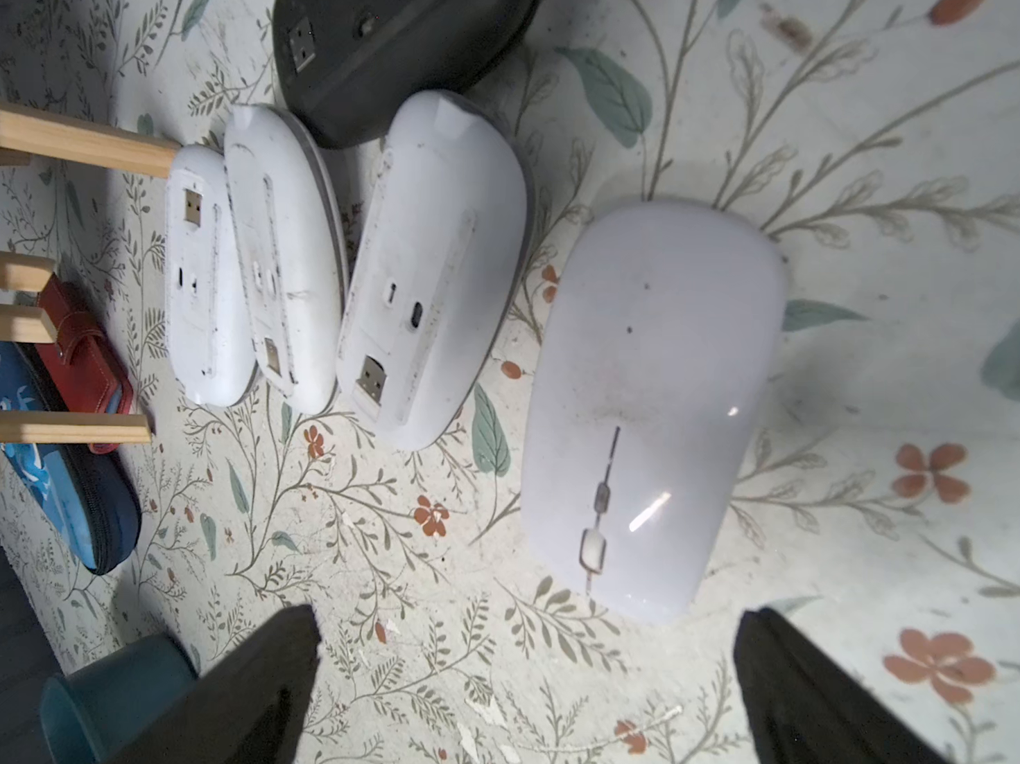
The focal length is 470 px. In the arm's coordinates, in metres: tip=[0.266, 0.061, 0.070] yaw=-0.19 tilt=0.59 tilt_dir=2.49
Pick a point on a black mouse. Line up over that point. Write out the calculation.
Black mouse: pixel (389, 38)
Going straight down, the gripper lands at: (607, 538)
Gap right in the image: about -0.066 m
Gap up in the image: about 0.125 m
Image right, in the arm's axes = (cos(yaw), sin(yaw)) = (cos(-0.19), sin(-0.19)) = (0.982, -0.189)
Image up, in the arm's axes = (-sin(yaw), cos(yaw)) = (0.189, 0.982)
Move = gap right * image right + gap up * image up = -0.066 * (0.982, -0.189) + 0.125 * (0.189, 0.982) = (-0.041, 0.135) m
Target = tip + move = (0.266, 0.061) + (-0.041, 0.135) = (0.225, 0.196) m
Distance to move = sqrt((-0.041)^2 + 0.135^2) = 0.141 m
Lined up before the move (within 0.02 m)? 0.141 >= 0.02, so no
